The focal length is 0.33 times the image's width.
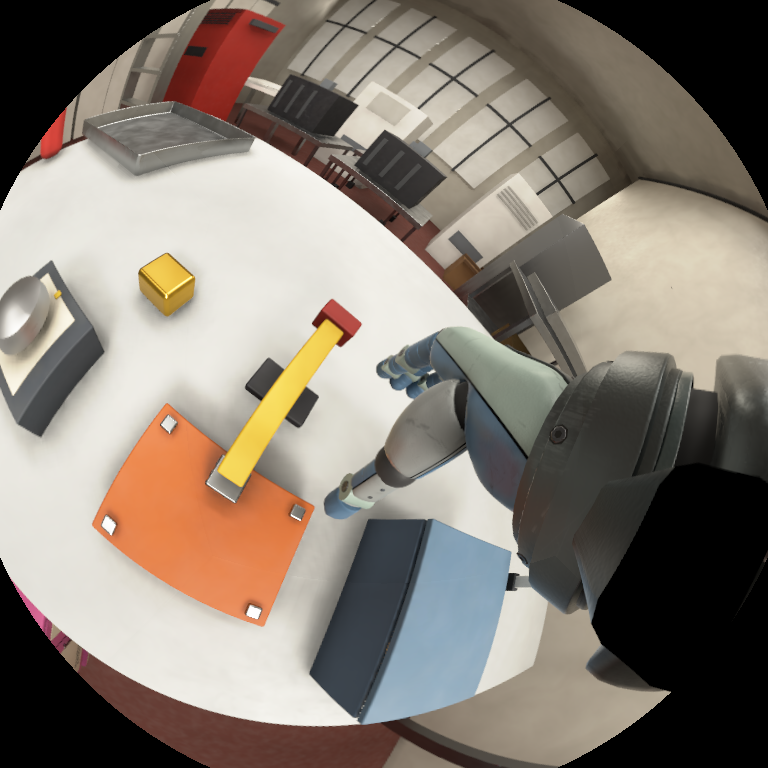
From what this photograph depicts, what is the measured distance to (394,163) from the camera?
141.6 centimetres

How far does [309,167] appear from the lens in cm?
230.2

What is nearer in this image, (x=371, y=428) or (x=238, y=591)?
(x=238, y=591)

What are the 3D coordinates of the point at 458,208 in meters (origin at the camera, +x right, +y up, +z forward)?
(1.415, 3.332, 3.882)

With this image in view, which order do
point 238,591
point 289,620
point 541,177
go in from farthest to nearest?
point 541,177, point 289,620, point 238,591

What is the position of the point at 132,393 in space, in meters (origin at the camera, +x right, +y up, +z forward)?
(-0.225, -0.008, 0.147)

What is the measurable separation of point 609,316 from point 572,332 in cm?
40.2

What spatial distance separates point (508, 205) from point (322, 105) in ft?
7.793

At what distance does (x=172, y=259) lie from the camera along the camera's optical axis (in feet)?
0.583

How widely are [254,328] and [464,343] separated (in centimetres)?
24.8

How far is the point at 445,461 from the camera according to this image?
0.082m

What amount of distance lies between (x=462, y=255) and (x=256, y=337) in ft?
11.376

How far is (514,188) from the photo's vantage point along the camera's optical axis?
2.152 metres

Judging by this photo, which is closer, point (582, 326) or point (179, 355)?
point (179, 355)

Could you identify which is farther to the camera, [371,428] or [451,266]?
[451,266]

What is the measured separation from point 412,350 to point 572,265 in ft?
6.558

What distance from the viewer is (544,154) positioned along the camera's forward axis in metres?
2.463

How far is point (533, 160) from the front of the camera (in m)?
2.675

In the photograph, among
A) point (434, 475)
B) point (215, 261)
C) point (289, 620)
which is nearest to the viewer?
point (289, 620)

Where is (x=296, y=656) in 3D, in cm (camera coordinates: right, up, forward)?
(-8.4, -26.1, 13.0)

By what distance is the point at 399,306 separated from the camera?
462 millimetres

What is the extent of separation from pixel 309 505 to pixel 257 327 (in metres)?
0.198

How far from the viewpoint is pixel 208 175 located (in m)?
0.280
